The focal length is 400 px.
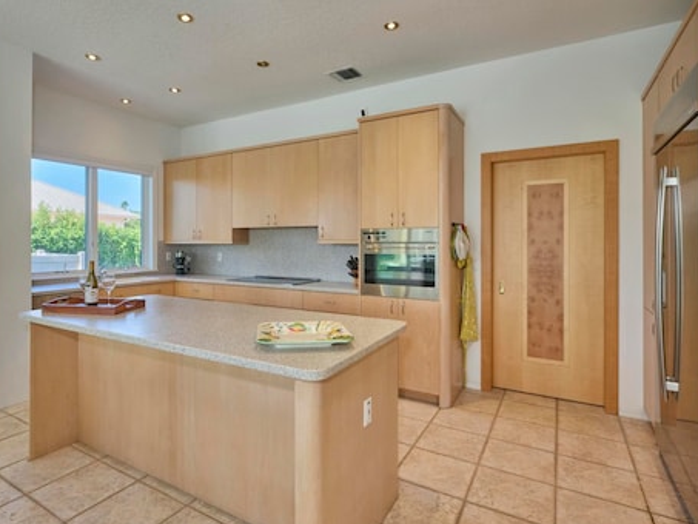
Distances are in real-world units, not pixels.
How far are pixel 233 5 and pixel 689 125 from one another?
8.45 feet

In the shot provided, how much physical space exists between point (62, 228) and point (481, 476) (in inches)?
173

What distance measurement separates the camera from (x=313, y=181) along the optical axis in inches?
163

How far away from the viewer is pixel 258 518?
1.86 meters

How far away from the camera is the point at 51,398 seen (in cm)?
235

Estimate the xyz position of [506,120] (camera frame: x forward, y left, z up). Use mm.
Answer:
(3592, -1316, 1208)

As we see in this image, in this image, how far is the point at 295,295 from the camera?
3.98 meters

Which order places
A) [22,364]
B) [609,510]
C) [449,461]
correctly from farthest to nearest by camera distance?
[22,364] > [449,461] > [609,510]

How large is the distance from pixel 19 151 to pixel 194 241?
213 centimetres

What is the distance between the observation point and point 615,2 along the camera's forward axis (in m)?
2.79

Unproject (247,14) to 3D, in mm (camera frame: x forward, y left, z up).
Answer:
(2672, 706, 1696)

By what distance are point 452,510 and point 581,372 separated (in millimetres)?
2007

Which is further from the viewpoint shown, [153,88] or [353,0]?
[153,88]

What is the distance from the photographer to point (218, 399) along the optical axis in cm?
193

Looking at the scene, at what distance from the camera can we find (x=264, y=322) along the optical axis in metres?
2.07

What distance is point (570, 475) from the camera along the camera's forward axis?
2481 mm

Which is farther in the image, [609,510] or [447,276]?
[447,276]

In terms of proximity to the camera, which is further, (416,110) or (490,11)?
(416,110)

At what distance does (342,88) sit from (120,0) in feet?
7.16

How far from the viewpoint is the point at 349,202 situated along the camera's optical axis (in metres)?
3.95

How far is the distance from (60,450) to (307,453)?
2014 millimetres

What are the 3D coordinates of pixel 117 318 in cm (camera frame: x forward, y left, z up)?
(209, 127, -31)

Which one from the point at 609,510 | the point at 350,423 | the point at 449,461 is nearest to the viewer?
the point at 350,423
